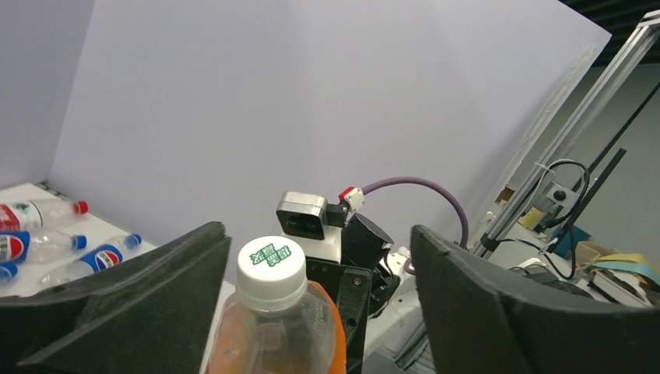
### Along the viewing direction, how far away is the point at column 296, row 156? Give it in inches.
Roughly 32 inches

### Looking at this photo, what's the depth of the point at column 423, row 239? Give it in inches.
Roughly 5 inches

### How far off is the point at column 165, row 296 from whoever took this picture? Give it in inches.
Roughly 4 inches

### Depth of the point at column 370, row 37 from the viewer? Give it in inches.
Roughly 29 inches

### In three-dimensional space, how far apart are the point at column 370, row 37 and the point at column 591, row 152? Give it in inches.
Roughly 143 inches

